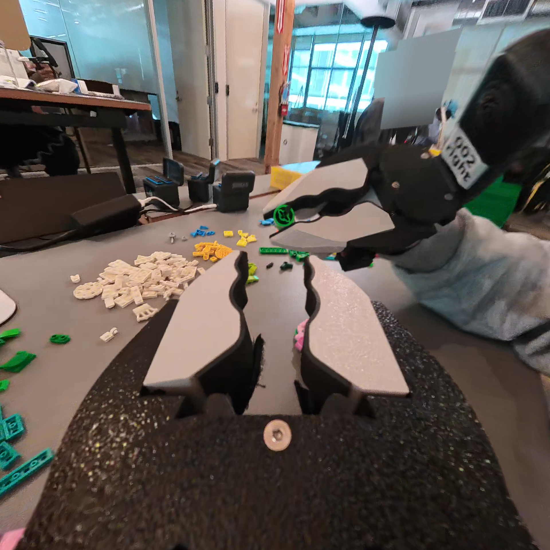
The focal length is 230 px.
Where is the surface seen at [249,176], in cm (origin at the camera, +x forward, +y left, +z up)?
(49.1, 5.3, 20.9)

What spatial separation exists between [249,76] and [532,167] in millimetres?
4474

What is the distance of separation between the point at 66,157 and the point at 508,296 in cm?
182.2

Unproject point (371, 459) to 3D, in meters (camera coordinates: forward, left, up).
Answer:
(0.046, -0.019, -0.037)

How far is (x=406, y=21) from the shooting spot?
4.575 meters

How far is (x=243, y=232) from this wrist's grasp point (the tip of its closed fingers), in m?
0.324

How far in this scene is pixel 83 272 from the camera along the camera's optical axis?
0.299m

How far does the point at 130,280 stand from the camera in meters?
0.285

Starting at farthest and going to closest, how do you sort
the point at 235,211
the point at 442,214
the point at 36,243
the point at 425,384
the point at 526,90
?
the point at 235,211 → the point at 36,243 → the point at 442,214 → the point at 526,90 → the point at 425,384

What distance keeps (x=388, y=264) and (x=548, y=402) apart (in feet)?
0.802

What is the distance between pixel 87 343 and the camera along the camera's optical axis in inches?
8.56

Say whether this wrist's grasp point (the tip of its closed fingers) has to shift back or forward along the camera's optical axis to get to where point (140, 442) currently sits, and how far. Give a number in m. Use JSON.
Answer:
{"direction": "back", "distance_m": 0.095}

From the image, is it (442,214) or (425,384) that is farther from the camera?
(442,214)

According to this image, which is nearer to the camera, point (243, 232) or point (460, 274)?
point (460, 274)

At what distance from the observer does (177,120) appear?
4.614 metres

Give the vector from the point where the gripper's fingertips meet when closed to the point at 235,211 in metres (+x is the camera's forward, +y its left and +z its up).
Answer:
(0.393, 0.091, 0.138)

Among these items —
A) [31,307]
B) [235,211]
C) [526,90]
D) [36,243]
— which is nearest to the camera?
[526,90]

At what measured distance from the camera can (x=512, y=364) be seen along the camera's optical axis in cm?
25.6

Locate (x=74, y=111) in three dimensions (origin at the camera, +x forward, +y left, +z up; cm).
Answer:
(126.1, 109.4, 89.3)

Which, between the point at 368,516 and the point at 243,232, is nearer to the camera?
the point at 368,516

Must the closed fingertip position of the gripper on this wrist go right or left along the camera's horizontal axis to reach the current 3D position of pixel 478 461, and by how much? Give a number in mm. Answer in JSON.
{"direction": "right", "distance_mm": 43}

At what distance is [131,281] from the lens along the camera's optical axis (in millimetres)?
279

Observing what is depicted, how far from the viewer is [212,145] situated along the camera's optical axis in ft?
14.423

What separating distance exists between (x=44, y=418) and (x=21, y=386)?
4.0cm

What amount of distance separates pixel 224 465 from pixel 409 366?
0.183ft

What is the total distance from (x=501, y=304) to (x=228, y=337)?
318 mm

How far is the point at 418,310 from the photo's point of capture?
1.032 feet
